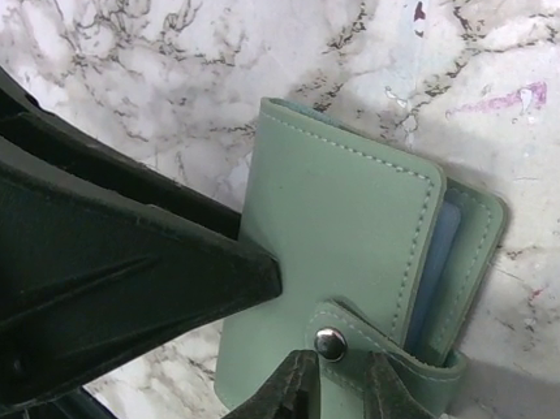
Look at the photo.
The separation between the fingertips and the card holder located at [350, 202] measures 0.043 meters.
